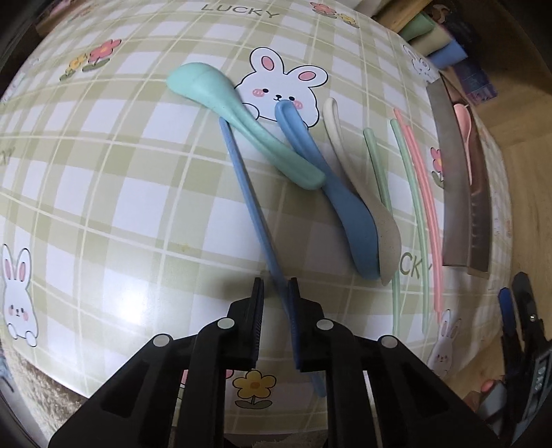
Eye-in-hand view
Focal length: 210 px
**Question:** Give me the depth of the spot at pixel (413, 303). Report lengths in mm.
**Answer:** 164

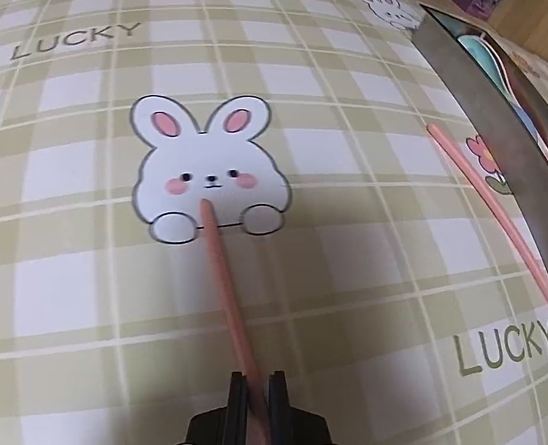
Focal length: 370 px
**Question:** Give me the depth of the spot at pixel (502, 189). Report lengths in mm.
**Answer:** 228

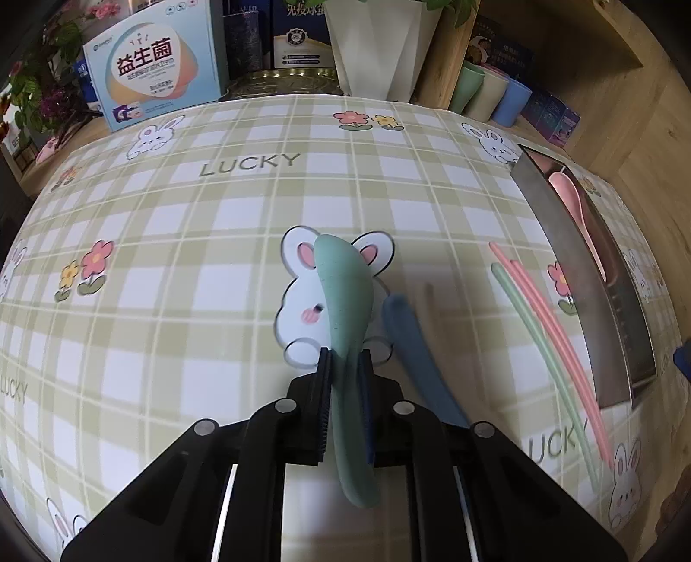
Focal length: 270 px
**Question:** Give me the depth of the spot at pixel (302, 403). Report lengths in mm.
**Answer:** 82

